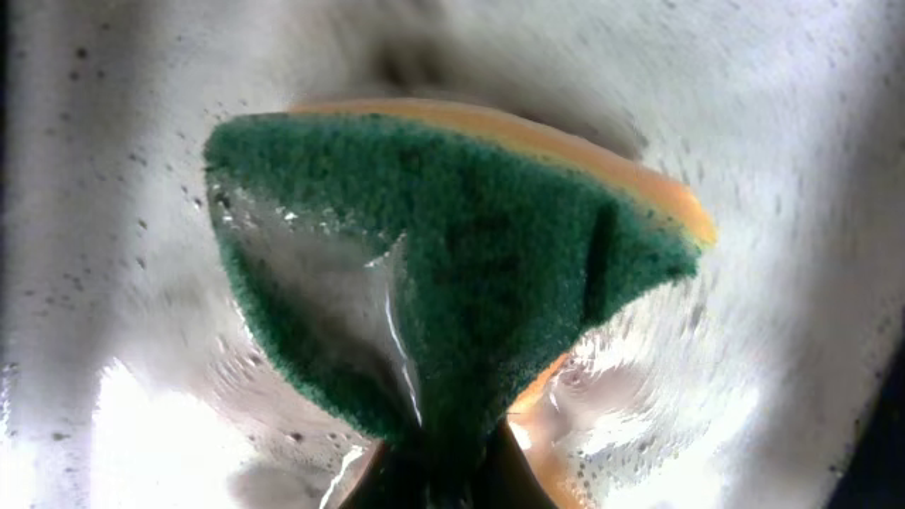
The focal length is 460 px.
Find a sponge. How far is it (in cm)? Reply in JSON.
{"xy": [434, 228], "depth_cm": 7.7}
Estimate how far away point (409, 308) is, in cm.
7.9
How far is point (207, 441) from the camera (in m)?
0.104
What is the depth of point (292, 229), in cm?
8.2
